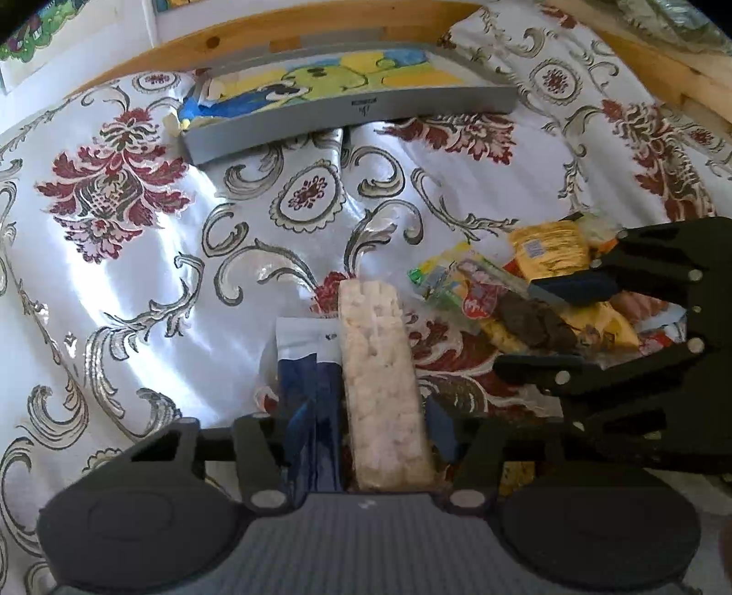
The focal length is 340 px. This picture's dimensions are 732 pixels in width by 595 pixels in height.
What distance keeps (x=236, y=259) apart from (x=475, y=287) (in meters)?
0.163

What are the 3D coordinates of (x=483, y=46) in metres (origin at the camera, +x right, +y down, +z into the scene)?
(0.156, -0.369, 0.332)

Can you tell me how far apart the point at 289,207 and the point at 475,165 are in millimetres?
168

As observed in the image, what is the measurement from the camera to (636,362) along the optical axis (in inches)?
3.97

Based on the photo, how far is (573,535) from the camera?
43mm

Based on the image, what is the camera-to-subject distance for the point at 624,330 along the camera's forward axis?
0.157 metres

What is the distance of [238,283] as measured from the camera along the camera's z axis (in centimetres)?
22.0

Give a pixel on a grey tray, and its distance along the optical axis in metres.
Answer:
[434,105], 0.284 metres

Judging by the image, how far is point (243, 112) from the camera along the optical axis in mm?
317

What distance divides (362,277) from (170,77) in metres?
0.373

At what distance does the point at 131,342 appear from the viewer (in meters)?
0.164

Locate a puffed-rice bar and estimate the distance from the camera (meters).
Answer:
(380, 384), 0.160 meters

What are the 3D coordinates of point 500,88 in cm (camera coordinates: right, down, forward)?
(14.0, -24.5, 28.1)

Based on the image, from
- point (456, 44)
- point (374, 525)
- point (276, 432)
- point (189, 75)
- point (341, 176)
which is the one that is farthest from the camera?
point (456, 44)

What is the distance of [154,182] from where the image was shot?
9.38 inches

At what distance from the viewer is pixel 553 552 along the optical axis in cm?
4.0

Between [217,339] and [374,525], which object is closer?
[374,525]

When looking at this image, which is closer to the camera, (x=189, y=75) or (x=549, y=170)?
(x=549, y=170)

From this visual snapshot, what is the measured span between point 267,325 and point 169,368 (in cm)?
7.0
